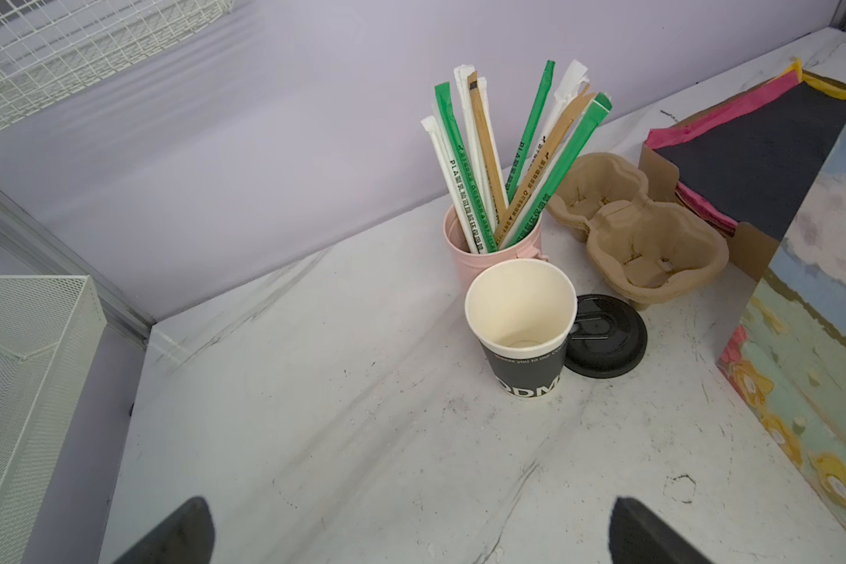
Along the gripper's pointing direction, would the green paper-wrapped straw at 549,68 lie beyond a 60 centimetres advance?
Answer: no
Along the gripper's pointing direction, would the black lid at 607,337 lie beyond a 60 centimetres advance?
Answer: no
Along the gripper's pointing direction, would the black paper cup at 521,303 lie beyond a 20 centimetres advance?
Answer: yes
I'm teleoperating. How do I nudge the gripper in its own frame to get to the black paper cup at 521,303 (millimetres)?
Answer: right by 101 millimetres, down by 80 millimetres, forward by 258 millimetres
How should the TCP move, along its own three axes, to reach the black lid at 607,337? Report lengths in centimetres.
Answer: right by 19.0 centimetres, down by 11.6 centimetres, forward by 26.1 centimetres
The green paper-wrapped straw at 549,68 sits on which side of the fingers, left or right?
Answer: right
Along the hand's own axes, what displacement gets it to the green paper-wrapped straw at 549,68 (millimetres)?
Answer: right by 118 millimetres, up by 98 millimetres, forward by 315 millimetres
